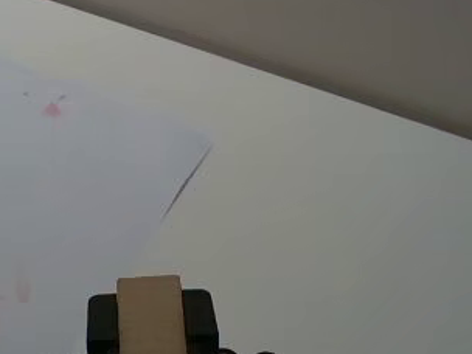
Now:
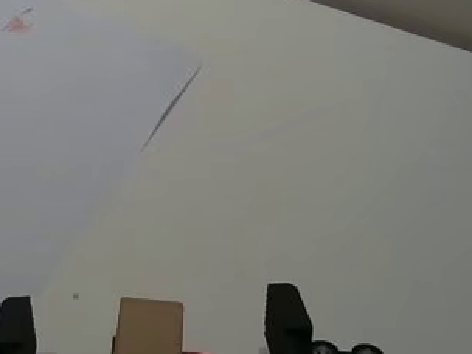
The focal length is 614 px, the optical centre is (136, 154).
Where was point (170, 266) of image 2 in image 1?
hidden
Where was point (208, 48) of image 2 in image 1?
[216, 130]
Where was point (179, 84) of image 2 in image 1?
[191, 163]
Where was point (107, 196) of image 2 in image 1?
[131, 263]
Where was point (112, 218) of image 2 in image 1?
hidden
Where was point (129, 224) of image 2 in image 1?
hidden
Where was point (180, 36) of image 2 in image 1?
[192, 119]
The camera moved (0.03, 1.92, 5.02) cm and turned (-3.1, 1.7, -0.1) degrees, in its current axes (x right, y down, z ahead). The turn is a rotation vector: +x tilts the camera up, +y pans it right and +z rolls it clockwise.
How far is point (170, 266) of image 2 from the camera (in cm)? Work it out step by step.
In image 1: hidden, so can't triangulate
Depth by eye ≈ 22.9 cm
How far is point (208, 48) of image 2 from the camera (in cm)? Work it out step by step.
In image 1: (216, 130)
Lens distortion: small
Without the rotation = (216, 130) rotated by (3.1, -1.7, 0.1) degrees = (198, 97)
Disparity in y = 97 - 48 = 49 px
Pixels from centre = 97 - 154 = -57 px
Depth = (focal length × move down - pixels from centre × move ahead) / disparity = (614 × 1.92 - (-57) × 5.02) / 49 = (1178.88 - (-286.14)) / 49 = 1465.02 / 49 = 29.9 cm
